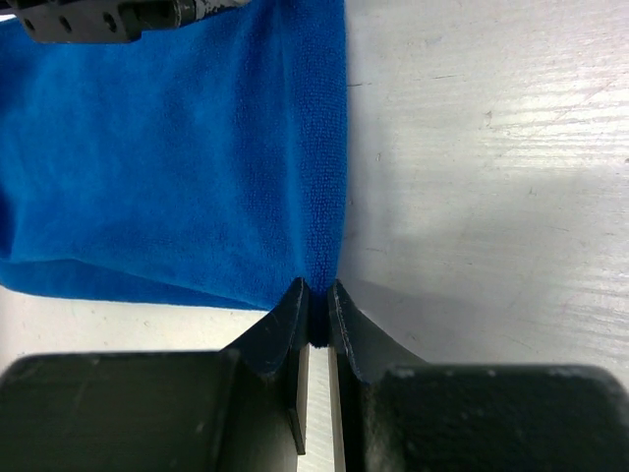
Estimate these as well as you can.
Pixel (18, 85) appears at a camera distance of 23.6 cm.
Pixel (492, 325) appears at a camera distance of 13.3 cm.
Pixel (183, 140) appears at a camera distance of 18.3 cm.
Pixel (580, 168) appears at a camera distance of 11.5 cm.
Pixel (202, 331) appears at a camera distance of 20.6 cm.
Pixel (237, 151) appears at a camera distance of 16.4 cm.
